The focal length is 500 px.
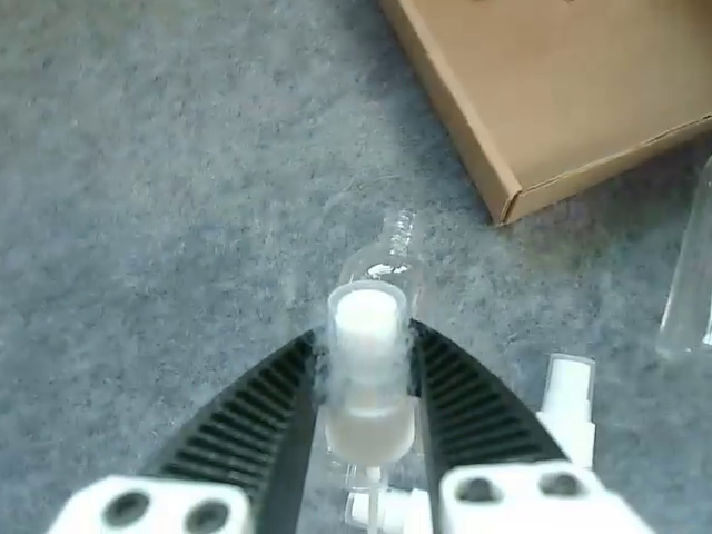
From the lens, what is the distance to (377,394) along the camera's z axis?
0.119 metres

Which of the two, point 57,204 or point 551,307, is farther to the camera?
point 57,204

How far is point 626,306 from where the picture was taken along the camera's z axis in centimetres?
21.5

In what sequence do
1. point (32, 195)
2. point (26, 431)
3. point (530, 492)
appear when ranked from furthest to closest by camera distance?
point (32, 195) → point (26, 431) → point (530, 492)

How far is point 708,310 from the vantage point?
0.689ft

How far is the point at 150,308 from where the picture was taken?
0.804 feet

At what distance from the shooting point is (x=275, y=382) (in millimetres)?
109

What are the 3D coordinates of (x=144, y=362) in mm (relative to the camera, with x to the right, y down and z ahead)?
(-101, 45, 240)

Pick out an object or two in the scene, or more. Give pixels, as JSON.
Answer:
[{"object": "small clear bottle", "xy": [386, 268]}]

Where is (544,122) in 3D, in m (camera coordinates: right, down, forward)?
(0.087, -0.067, 0.234)

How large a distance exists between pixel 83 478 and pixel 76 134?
17.5 cm

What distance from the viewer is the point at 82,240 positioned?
0.257 metres

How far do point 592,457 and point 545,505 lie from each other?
0.154 m

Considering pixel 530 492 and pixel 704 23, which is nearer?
pixel 530 492

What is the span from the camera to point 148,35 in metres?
0.277

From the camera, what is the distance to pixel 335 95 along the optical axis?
253 millimetres

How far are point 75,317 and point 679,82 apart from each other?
307mm

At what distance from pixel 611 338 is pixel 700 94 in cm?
11.9
